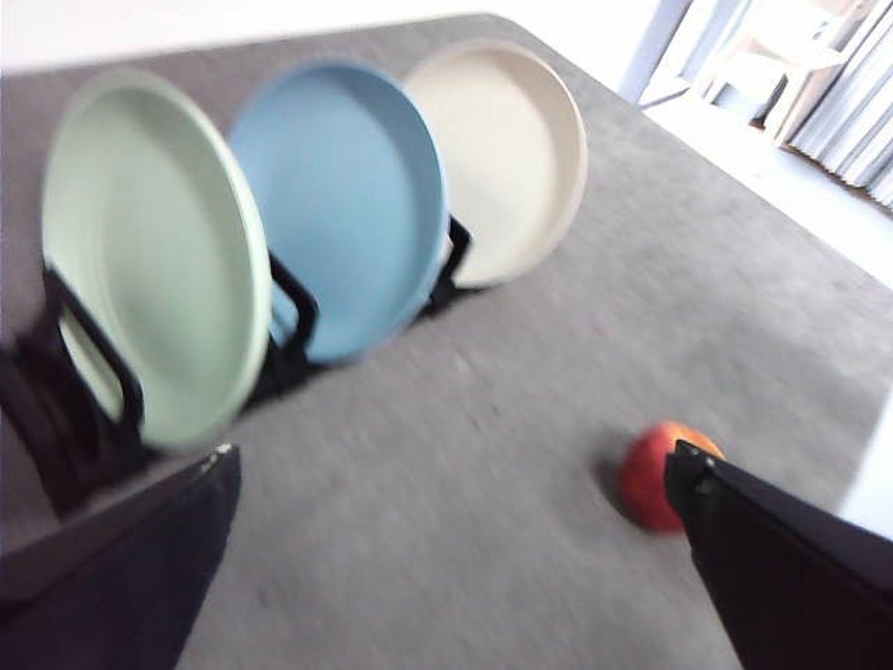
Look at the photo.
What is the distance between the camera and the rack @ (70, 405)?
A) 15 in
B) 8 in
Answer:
A) 15 in
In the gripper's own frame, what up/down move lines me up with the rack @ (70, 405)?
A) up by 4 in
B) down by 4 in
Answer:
B) down by 4 in
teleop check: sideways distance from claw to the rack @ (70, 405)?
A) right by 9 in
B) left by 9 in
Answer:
B) left by 9 in
